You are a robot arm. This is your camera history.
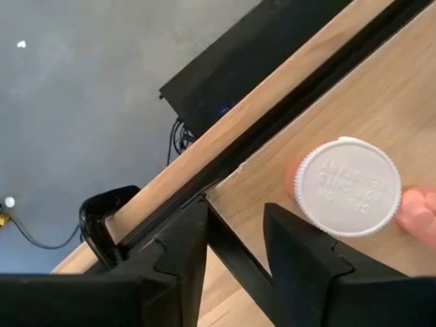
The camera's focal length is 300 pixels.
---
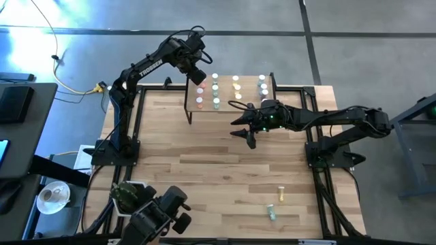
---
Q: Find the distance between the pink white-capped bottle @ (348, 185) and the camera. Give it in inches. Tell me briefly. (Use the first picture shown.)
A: About 4 in.
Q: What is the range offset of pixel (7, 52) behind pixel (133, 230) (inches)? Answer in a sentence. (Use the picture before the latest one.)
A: Pixel (7, 52) is farther by 37 in.
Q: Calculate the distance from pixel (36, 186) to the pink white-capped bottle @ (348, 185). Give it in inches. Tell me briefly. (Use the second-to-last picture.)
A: Around 56 in, point to point.
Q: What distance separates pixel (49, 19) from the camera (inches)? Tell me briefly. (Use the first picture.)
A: 47 in.
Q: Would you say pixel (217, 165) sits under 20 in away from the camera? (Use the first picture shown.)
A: Yes.
